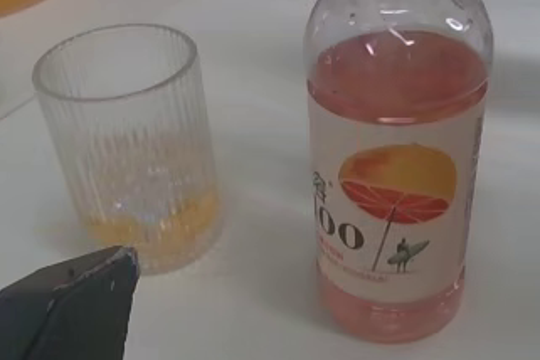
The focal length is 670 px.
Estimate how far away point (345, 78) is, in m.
0.201
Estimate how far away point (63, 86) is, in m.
0.277
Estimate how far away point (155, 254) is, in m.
0.295
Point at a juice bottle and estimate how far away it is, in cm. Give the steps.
Pixel: (397, 31)
Endpoints: (310, 68), (488, 68)
Size in the image = 488 - 310 = 178 px
True size ≈ 5.5 cm
Distance from the camera = focal length · true size / size in the image = 670 · 5.5 / 178 = 20.7 cm
